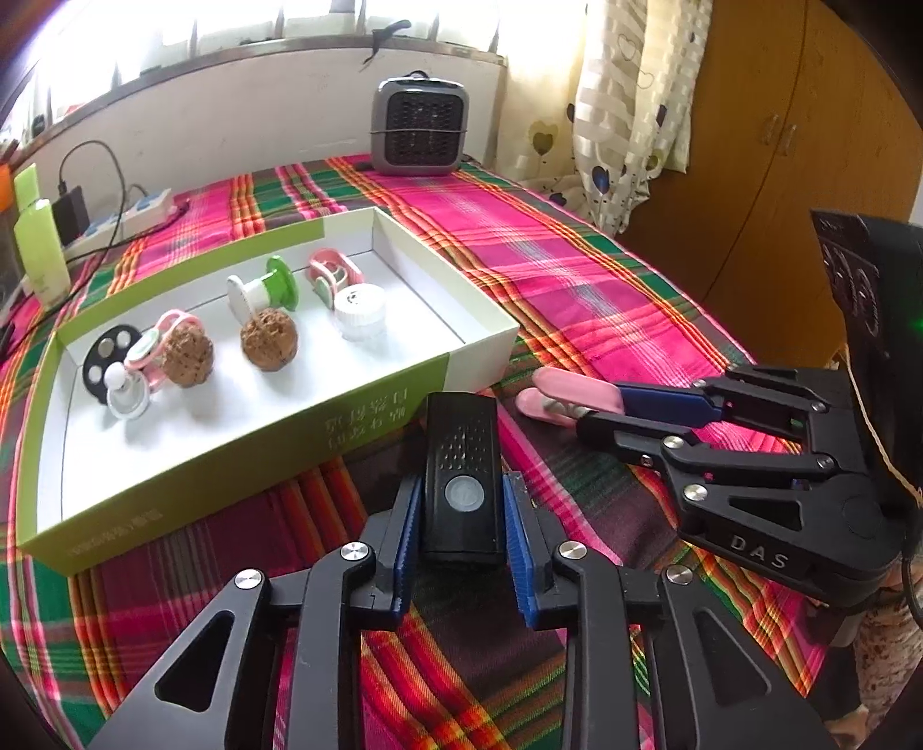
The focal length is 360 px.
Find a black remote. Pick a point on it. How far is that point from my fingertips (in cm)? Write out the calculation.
Where the fingertips would meet: at (460, 485), depth ≈ 13.1 cm
Black remote: at (461, 479), depth ≈ 11.5 cm
Forward = object depth - fingertip depth = 11.5 - 13.1 = -1.6 cm
Right of the fingertips ≈ 0.0 cm
Down from the fingertips ≈ -0.6 cm
Straight-line distance = √(forward² + right² + down²) = √((-1.6)² + 0.0² + (-0.6)²) = 1.7 cm
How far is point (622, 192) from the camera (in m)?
0.722
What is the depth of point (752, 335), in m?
0.706
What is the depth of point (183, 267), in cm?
15.4
